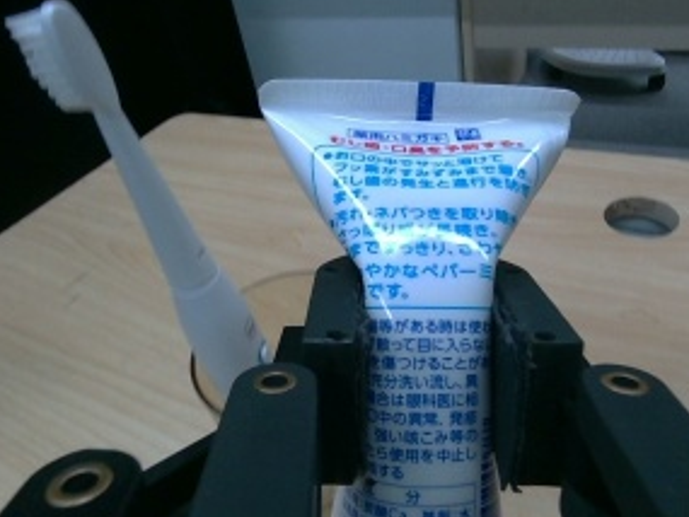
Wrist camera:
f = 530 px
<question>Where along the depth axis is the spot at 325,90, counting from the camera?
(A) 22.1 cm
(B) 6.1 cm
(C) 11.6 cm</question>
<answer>(C)</answer>
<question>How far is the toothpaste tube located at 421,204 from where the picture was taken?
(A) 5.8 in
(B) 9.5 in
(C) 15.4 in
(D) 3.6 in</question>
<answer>(D)</answer>
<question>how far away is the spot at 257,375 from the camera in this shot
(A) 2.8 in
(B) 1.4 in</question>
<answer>(A)</answer>
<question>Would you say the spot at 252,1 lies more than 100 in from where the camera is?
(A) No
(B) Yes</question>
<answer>(A)</answer>
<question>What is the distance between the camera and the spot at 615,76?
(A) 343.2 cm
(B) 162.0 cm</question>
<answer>(B)</answer>
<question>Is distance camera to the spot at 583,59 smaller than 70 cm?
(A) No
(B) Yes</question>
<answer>(A)</answer>
